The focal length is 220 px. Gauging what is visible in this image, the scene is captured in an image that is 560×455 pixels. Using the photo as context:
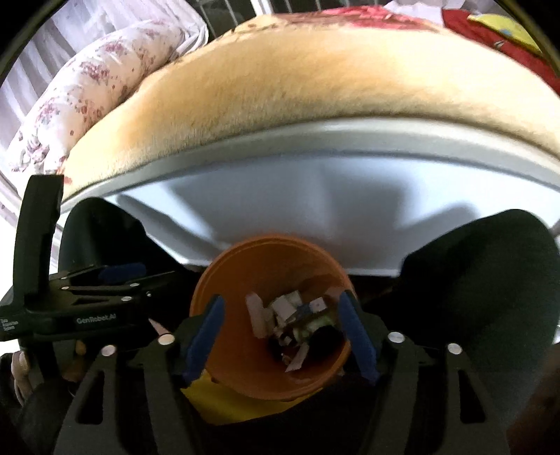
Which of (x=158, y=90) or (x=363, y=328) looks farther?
(x=158, y=90)

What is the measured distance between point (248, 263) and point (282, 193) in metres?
0.168

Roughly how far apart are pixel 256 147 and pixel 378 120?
96 mm

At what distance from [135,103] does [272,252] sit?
11.52 inches

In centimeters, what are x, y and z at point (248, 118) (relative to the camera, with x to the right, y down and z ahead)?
(-2.3, -8.6, 13.1)

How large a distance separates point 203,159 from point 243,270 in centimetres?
22.9

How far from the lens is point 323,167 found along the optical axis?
0.185 meters

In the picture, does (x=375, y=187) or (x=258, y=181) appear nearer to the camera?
(x=375, y=187)

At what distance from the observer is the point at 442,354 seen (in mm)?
59

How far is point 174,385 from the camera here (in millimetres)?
48

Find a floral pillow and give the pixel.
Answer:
(87,84)

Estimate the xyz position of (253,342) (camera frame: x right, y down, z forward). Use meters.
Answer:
(-0.061, 0.215, 0.429)

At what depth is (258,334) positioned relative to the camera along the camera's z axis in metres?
0.459

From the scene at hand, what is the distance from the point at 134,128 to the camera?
14.7 centimetres

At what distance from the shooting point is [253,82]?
10.9 centimetres

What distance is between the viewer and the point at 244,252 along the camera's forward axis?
337mm

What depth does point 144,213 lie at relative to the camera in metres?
0.332

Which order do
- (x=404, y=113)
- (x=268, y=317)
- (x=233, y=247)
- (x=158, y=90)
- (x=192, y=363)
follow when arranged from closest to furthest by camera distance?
(x=192, y=363) → (x=404, y=113) → (x=158, y=90) → (x=233, y=247) → (x=268, y=317)
